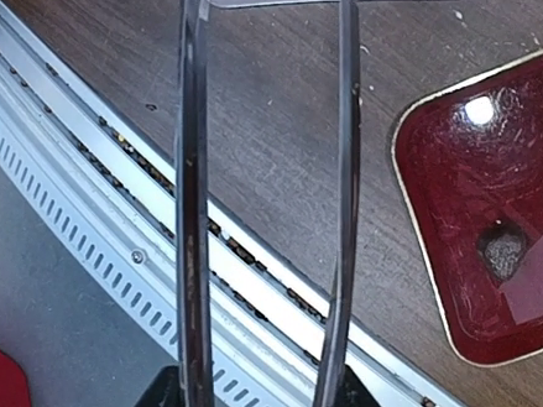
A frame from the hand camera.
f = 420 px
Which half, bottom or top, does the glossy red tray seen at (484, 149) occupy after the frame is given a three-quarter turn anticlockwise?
bottom
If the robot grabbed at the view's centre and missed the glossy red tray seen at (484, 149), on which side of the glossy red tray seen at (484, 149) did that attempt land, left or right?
left
